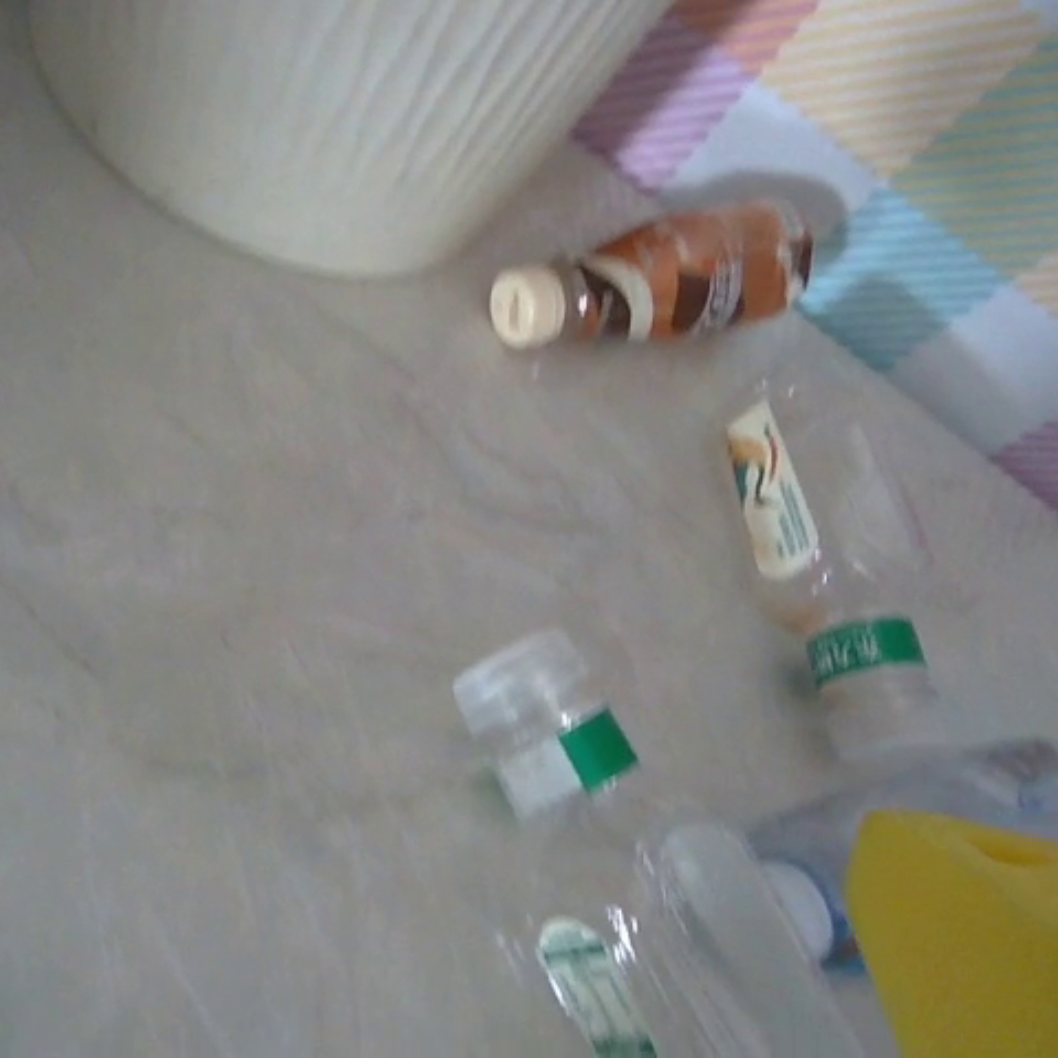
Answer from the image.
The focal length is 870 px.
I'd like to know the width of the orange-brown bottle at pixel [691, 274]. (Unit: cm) About 5.0 centimetres across.
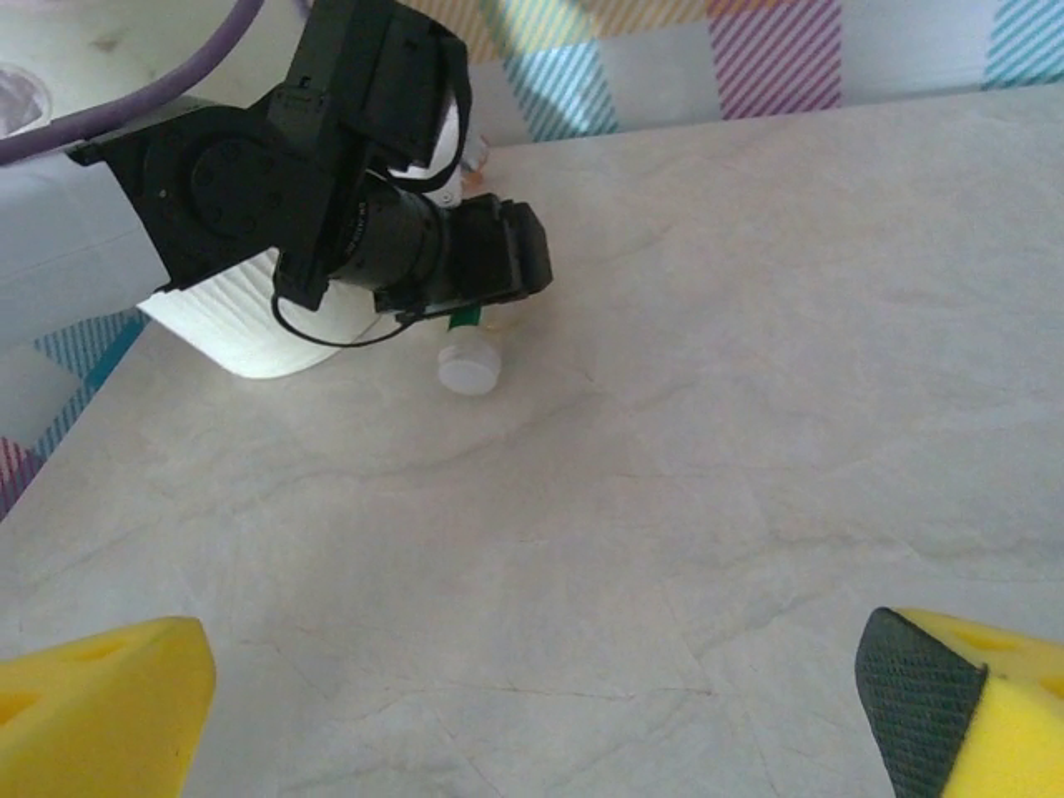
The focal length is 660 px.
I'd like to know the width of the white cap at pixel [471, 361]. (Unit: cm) About 4.0 centimetres across.
